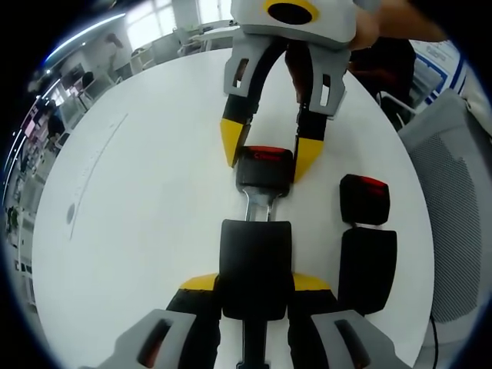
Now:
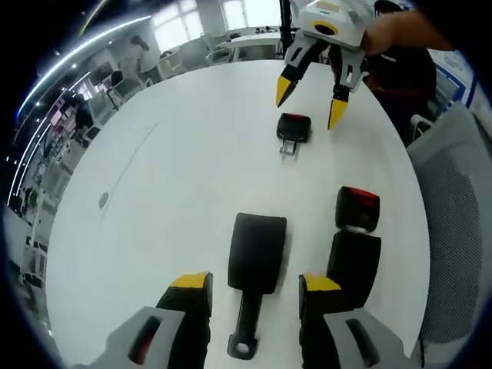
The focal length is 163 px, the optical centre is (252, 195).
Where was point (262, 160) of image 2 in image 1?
hidden
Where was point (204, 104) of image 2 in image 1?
[172, 94]
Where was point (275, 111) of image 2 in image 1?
hidden
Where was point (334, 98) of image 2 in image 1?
moved
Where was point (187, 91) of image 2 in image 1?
[154, 83]
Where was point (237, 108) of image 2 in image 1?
[210, 94]
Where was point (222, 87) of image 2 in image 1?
[193, 74]
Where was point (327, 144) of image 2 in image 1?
hidden
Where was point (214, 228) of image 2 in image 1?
[194, 244]
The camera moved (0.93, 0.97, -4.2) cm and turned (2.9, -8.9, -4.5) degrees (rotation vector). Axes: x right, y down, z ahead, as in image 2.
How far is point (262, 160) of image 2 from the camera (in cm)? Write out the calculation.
Match in image 1: hidden, so can't triangulate
Depth ≈ 22.8 cm
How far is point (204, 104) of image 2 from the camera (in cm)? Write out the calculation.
Match in image 1: (172, 94)
Lens distortion: too large to triangulate
Depth ≈ 33.9 cm
